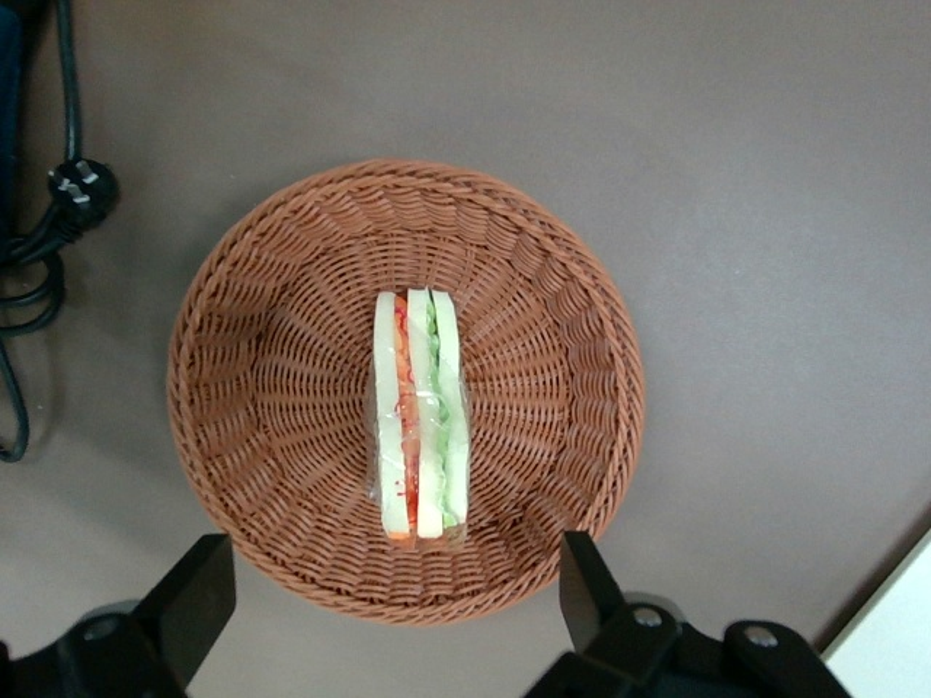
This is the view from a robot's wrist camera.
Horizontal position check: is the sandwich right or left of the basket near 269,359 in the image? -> Right
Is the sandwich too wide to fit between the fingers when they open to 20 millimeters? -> Yep
